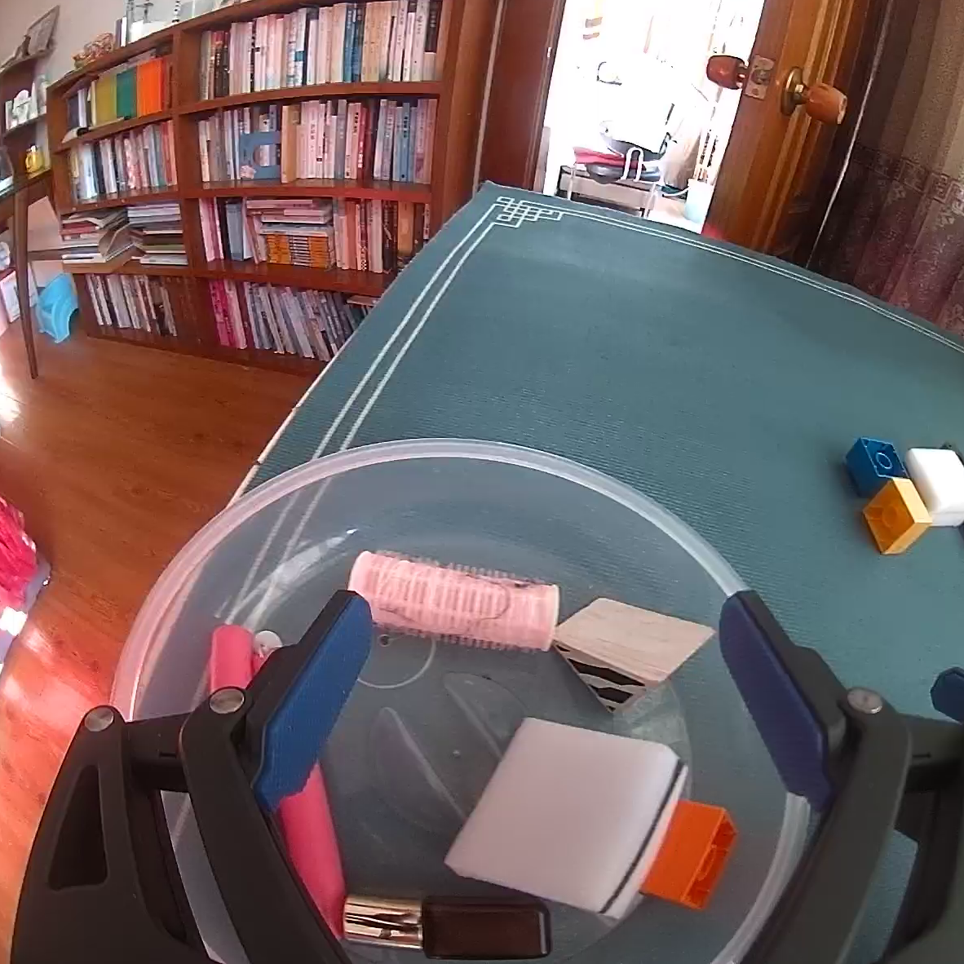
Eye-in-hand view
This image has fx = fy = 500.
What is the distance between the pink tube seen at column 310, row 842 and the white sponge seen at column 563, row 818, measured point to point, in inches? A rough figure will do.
3 in

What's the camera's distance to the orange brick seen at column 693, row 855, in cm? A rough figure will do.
10 cm

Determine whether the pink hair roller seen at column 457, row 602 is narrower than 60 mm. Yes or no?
yes

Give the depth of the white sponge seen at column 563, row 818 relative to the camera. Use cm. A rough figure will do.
10 cm

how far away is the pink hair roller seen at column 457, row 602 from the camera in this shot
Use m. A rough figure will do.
0.15 m

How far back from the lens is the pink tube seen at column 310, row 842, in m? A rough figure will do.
0.10 m

